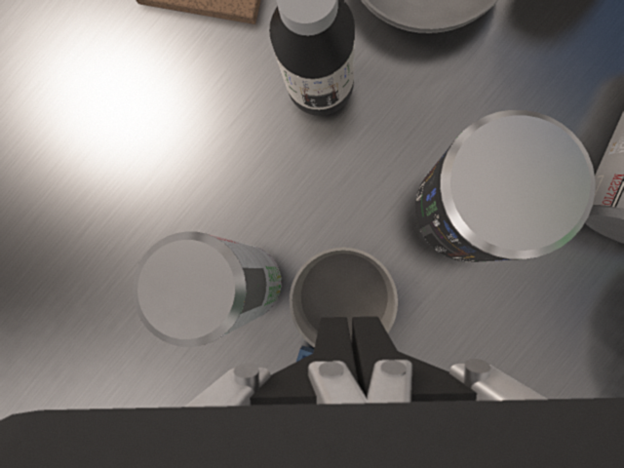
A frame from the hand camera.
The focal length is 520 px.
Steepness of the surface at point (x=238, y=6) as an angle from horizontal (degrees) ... 0
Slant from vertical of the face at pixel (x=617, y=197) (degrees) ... 39
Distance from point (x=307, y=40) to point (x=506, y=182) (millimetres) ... 124
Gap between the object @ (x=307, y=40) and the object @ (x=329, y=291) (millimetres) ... 97
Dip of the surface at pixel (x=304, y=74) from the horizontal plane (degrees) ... 89
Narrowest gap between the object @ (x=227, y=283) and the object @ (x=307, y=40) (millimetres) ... 102
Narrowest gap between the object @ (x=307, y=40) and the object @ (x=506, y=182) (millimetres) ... 77
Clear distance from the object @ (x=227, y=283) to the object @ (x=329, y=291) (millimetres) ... 12
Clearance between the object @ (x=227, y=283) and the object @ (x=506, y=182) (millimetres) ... 101
